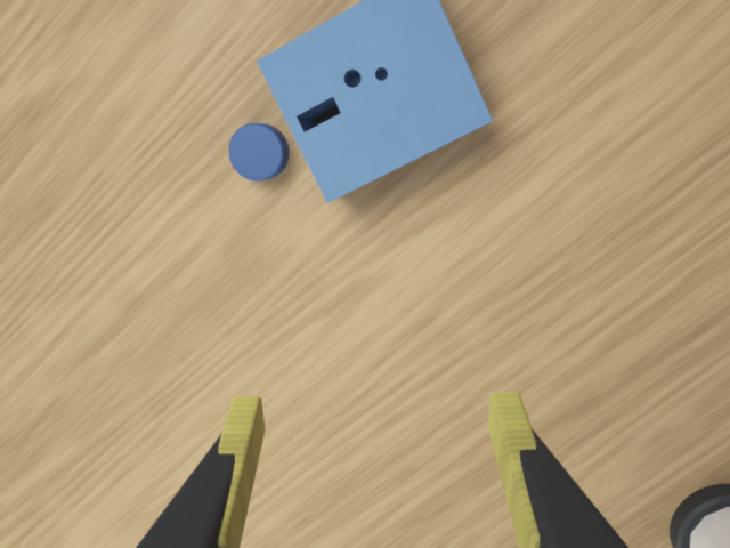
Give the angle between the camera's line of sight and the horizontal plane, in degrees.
Roughly 76 deg
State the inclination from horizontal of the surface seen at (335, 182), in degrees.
Roughly 0 deg
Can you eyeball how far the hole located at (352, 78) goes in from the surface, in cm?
Roughly 2.0 centimetres
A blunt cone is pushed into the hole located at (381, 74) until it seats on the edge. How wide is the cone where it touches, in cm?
Roughly 0.9 centimetres
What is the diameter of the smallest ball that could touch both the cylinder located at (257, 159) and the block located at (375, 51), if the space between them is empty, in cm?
Roughly 1.8 centimetres
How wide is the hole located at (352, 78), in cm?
Roughly 1.2 centimetres
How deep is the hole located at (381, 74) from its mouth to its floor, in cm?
Roughly 1.3 centimetres
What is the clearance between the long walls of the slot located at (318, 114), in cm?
Roughly 1.3 centimetres
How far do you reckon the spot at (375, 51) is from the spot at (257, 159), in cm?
Roughly 12.7 centimetres
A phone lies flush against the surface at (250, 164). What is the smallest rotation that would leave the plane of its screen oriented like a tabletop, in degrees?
Roughly 0 deg
